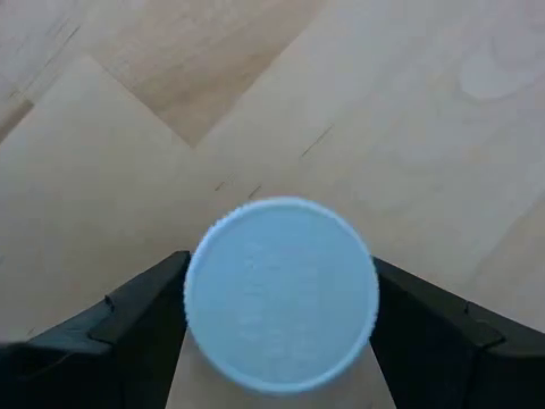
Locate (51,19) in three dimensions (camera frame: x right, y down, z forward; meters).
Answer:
(-0.066, -0.055, 0.105)

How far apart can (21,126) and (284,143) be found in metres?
0.08

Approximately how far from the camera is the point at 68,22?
105mm

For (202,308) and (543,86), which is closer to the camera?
(202,308)

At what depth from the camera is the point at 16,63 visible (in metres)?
0.10

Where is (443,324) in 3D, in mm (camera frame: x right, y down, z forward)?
(32, 22, 70)

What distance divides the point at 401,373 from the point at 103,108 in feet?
0.35

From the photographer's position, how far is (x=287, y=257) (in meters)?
0.07

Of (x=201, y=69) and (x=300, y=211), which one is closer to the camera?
(x=300, y=211)

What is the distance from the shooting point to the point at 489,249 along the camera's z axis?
118 millimetres

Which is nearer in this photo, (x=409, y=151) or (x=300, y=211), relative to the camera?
(x=300, y=211)

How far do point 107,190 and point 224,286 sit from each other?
0.06 m

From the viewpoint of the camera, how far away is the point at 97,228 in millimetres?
107

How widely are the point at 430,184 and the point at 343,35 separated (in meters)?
0.05

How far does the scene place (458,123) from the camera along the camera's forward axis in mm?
117

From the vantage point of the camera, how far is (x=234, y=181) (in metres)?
0.11

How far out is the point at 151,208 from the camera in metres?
0.11
